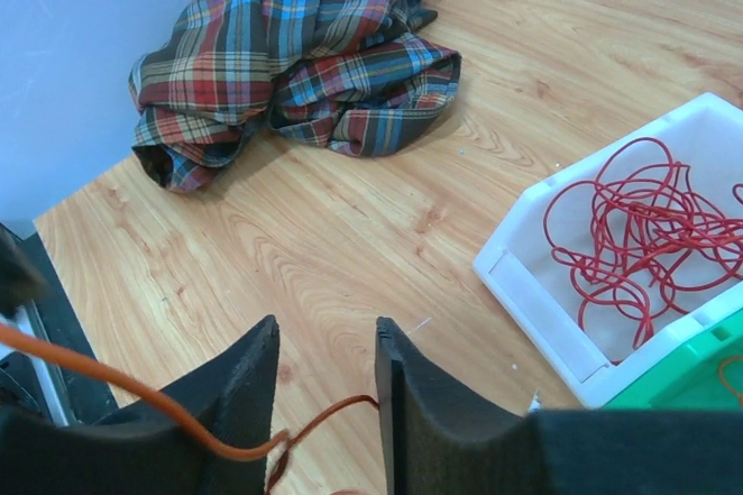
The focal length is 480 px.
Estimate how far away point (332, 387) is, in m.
0.34
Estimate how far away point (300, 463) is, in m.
0.32
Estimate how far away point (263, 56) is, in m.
0.42
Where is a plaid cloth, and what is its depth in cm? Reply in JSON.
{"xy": [314, 67], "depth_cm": 44.8}
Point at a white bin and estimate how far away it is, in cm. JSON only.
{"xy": [737, 152], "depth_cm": 29.3}
